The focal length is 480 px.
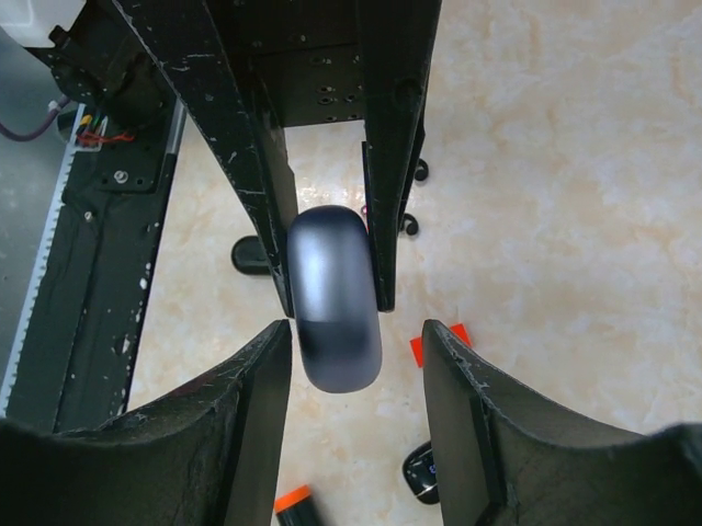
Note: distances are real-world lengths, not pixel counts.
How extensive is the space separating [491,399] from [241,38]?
0.395 ft

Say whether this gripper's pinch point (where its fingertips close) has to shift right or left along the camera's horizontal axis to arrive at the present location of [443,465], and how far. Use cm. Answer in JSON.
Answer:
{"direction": "right", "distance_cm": 1.9}

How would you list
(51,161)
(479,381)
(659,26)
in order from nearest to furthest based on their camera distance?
(479,381) < (659,26) < (51,161)

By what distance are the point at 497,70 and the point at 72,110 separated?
481 millimetres

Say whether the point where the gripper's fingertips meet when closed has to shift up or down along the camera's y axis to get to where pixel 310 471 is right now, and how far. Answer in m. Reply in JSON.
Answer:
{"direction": "down", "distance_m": 0.163}

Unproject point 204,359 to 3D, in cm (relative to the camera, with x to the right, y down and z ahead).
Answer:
(-14.0, 9.3, 46.0)

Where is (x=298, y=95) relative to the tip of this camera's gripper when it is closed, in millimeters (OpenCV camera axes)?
(-21, -82, 23)

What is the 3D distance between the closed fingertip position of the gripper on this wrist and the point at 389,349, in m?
0.29

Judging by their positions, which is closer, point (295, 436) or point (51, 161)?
point (295, 436)

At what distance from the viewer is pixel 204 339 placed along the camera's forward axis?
465 mm

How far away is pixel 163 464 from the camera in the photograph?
0.05 meters

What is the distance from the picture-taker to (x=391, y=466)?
410mm

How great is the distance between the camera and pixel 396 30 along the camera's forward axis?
117mm

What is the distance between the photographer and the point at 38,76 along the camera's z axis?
577 mm

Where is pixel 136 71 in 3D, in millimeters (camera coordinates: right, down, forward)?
(-212, -189, 476)

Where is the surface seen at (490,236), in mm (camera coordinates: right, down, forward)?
(134, -26, 450)

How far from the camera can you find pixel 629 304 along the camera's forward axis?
41.6 centimetres

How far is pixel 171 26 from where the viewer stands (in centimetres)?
11.5

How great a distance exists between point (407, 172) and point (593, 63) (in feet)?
1.45

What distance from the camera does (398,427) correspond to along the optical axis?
41.7 centimetres

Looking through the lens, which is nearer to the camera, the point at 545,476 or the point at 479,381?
the point at 545,476

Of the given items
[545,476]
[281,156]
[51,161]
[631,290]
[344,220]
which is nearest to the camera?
[545,476]

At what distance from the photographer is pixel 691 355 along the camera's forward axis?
1.302 feet

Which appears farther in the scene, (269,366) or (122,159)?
(122,159)

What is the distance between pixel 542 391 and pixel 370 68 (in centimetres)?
36.5

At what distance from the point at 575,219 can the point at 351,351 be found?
1.222 ft

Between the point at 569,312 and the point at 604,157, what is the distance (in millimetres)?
161
